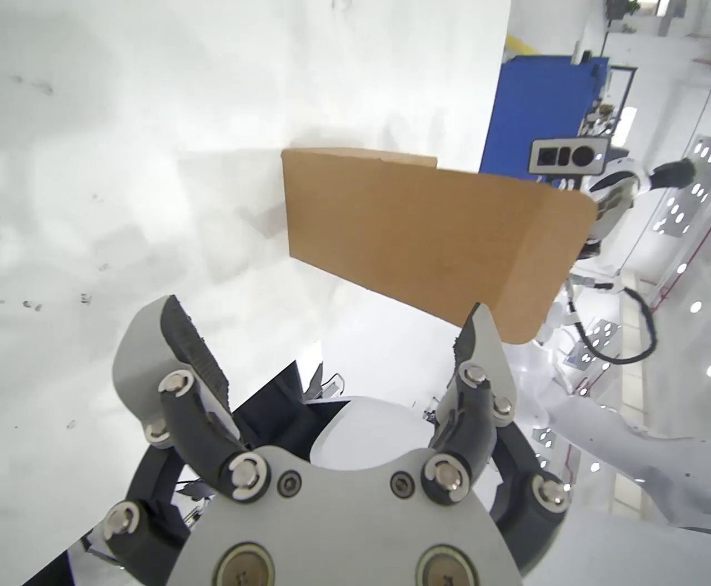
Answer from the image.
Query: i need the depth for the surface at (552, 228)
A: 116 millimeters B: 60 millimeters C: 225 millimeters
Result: A
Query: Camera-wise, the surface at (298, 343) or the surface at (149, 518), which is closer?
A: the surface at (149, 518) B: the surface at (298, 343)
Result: A
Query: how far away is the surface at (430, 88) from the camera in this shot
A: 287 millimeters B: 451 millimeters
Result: A
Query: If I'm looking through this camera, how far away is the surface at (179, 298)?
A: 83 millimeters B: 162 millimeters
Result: B
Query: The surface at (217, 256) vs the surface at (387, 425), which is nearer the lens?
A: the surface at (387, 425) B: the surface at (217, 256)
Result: B
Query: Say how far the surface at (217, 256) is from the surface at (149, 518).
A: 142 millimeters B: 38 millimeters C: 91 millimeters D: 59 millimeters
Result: A
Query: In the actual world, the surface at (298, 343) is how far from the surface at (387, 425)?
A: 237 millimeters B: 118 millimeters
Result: A
